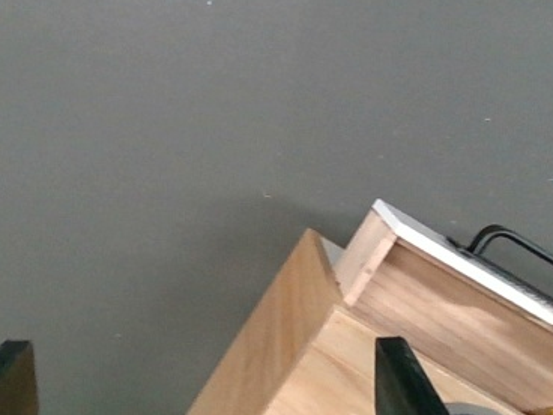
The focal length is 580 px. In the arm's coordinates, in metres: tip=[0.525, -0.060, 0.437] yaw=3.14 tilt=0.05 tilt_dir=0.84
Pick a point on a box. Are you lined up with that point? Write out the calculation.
Box: at (299, 393)
Where the gripper would land: (249, 161)
Offset right in the picture ≈ 0.039 m
Offset up in the picture ≈ -0.141 m
Picture right, in the arm's axes = (cos(yaw), sin(yaw)) = (cos(3.14), sin(3.14)) = (-1.000, 0.002)
Picture up, in the arm's axes = (-sin(yaw), cos(yaw)) = (-0.002, -1.000)
Move = offset right · picture right + offset up · picture up = 0.039 · (-1.000, 0.002) + (-0.141) · (-0.002, -1.000) = (-0.039, 0.141) m
New position = tip + move = (0.525, -0.060) + (-0.039, 0.141) = (0.486, 0.081) m
Distance to move = √((-0.039)² + 0.141²) = 0.146 m
Lined up (within 0.02 m)? 0.146 ≥ 0.02, so no
